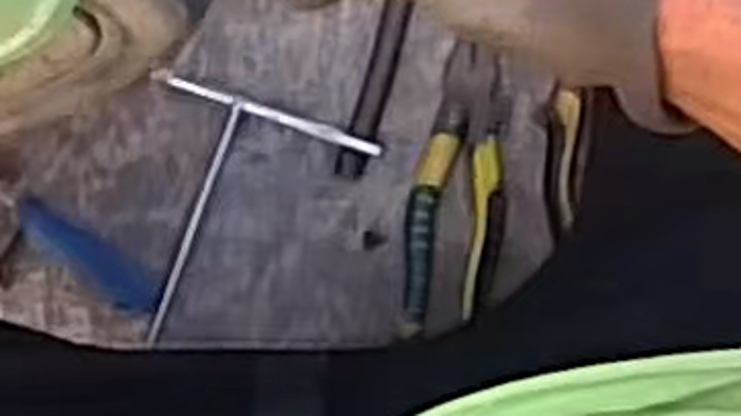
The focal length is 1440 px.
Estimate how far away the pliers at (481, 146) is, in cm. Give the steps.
Opposite edges: (457, 40), (423, 330)
Actual size across the view ≈ 17.3 cm
Apparent size = sqrt((457 - 423)^2 + (330 - 40)^2) = 292 px
Distance from the camera = focal length * actual size / apparent size = 1440 * 17.3 / 292 = 85.3 cm
